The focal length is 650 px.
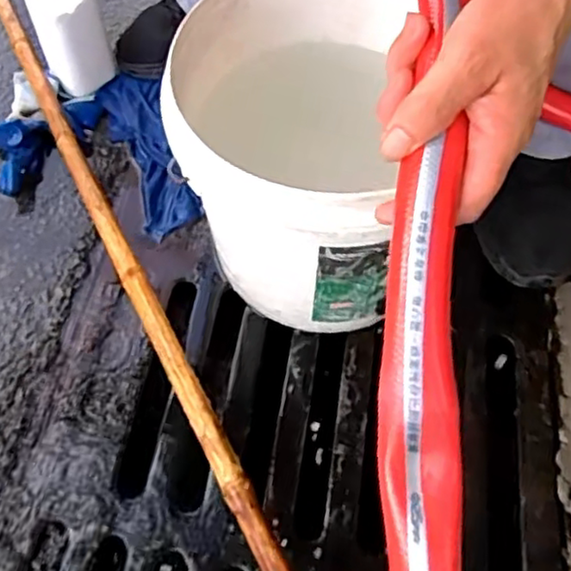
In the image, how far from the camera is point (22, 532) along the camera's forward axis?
0.579 meters

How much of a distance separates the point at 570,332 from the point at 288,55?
1.233 ft

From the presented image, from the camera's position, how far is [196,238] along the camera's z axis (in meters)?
0.697

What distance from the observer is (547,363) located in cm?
64.6

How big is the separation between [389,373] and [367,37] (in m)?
0.365

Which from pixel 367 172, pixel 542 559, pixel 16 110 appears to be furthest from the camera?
pixel 16 110

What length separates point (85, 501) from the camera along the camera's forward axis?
59.2cm

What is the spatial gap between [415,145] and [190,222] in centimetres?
42.0

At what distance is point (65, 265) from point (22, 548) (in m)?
0.259

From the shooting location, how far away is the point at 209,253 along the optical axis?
2.270 ft

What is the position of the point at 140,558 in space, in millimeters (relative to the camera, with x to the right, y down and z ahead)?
(-122, 216, 574)

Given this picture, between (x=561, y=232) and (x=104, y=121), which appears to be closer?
(x=561, y=232)

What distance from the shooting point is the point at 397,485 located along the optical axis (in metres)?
0.331

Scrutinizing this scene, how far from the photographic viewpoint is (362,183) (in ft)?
2.161

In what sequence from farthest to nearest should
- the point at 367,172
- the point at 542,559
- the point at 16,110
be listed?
1. the point at 16,110
2. the point at 367,172
3. the point at 542,559

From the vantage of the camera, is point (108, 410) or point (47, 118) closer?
point (108, 410)

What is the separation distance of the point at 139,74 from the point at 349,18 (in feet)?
1.043

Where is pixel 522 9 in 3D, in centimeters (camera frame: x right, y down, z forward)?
(10.9, -12.9, 29.2)

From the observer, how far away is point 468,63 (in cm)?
29.6

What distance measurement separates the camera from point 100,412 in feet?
2.039

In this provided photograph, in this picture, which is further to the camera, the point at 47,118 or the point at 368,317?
the point at 47,118

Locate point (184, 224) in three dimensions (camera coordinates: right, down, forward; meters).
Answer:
(-0.112, -0.071, 0.703)

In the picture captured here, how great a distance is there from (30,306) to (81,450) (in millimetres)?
155
